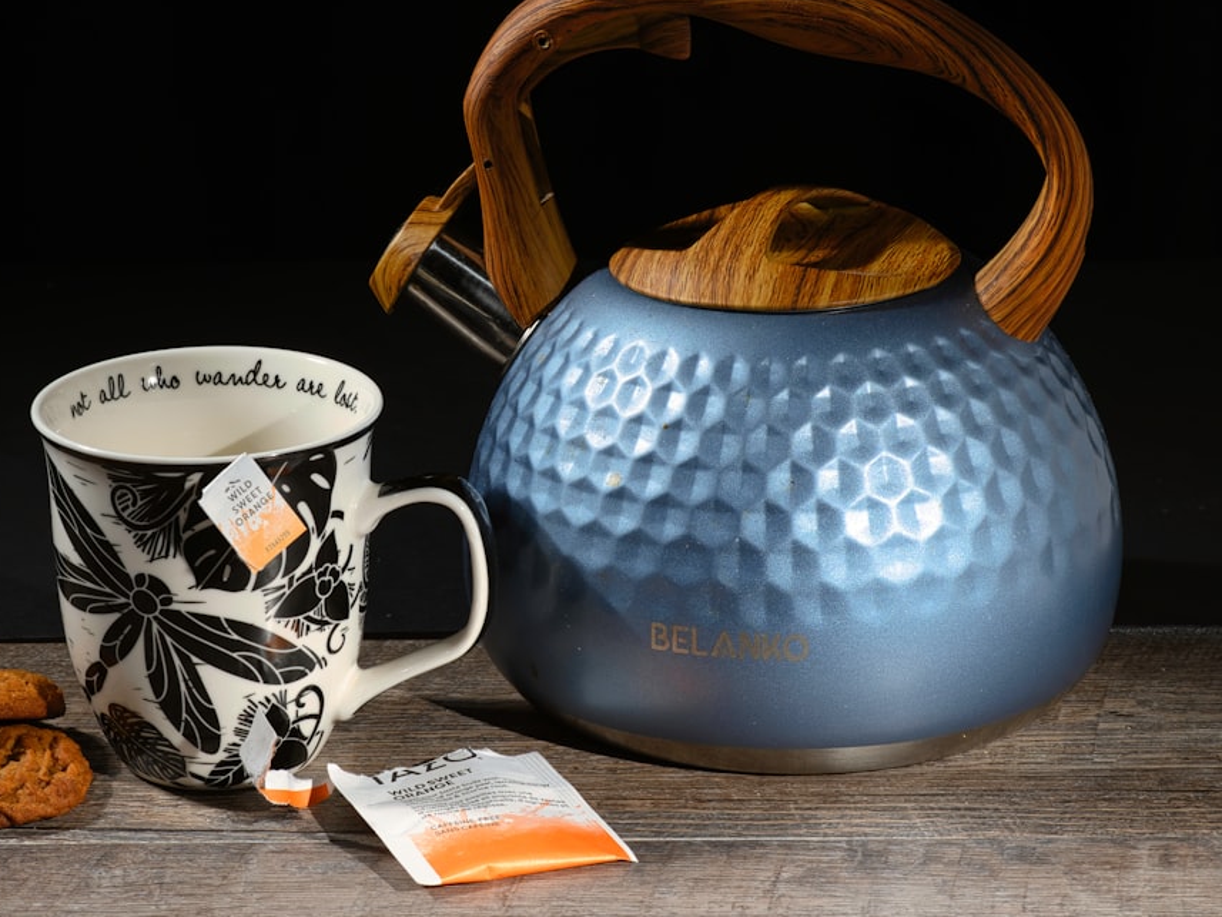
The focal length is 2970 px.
- estimated depth of the kettle lid: 82.2 cm
- depth of the tea bag packet near column 481, row 817: 79.6 cm
- the blue tea kettle distance from lens: 79.3 cm
- measured depth of the tea bag tag near column 250, row 512: 78.6 cm
- estimated depth of the surface at column 642, row 274: 83.3 cm
- the blue tea kettle near column 776, row 412 to the tea bag packet near column 481, row 817 dist: 13.4 cm
- distance from camera to the surface at column 884, row 526: 78.5 cm
